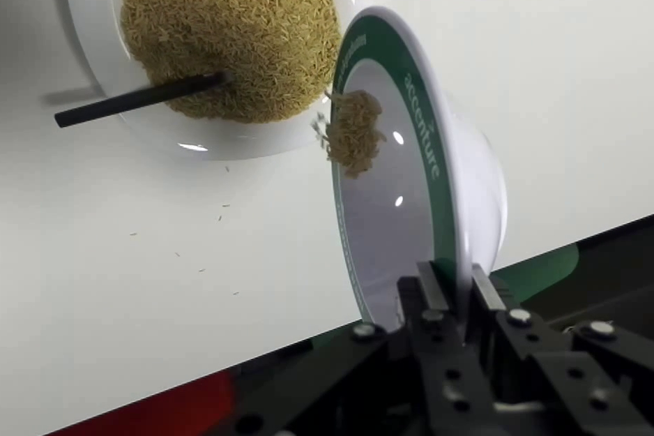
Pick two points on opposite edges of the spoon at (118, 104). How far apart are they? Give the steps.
Actual size ≈ 13.6 cm
Opposite edges: (55, 120), (230, 76)
Size in pixels = √((230 − 55)² + (120 − 76)²) = 180 px
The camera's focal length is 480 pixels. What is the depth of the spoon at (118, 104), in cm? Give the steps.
Depth = focal length × actual size / size in pixels = 480 × 13.6 / 180 = 36.3 cm
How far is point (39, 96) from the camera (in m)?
0.392
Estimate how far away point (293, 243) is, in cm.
58.9
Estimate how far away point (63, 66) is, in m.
0.380
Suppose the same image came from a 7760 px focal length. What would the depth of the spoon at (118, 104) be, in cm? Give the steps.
Depth = focal length × actual size / size in pixels = 7760 × 13.6 / 180 = 586.3 cm
